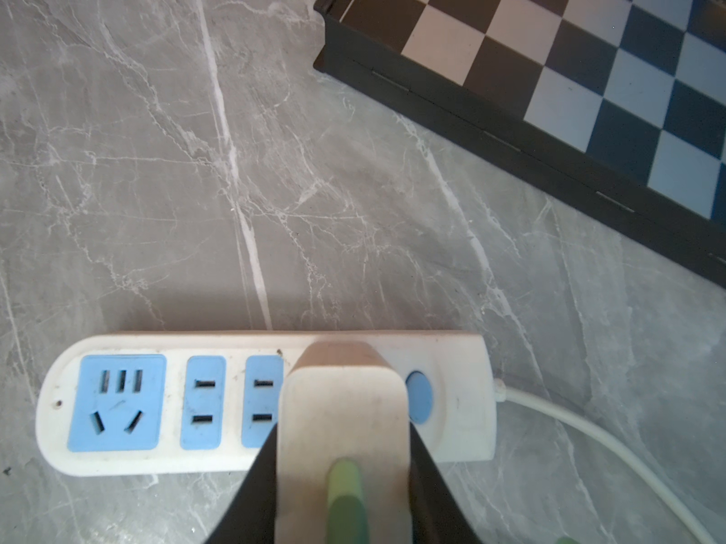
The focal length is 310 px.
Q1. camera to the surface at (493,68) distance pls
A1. 165 mm.

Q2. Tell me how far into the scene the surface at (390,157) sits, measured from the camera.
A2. 187 mm.

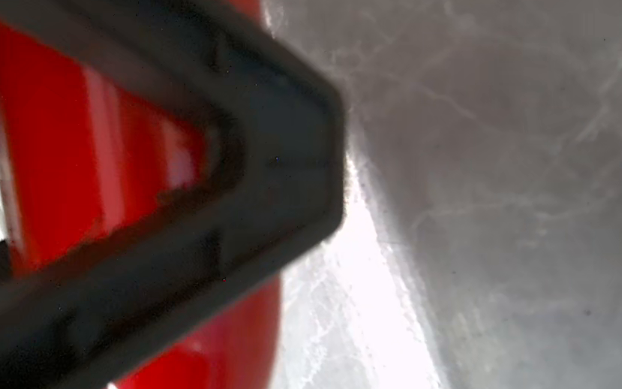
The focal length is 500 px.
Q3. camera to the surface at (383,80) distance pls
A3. 144 mm.

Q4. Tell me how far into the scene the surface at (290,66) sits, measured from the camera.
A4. 52 mm.

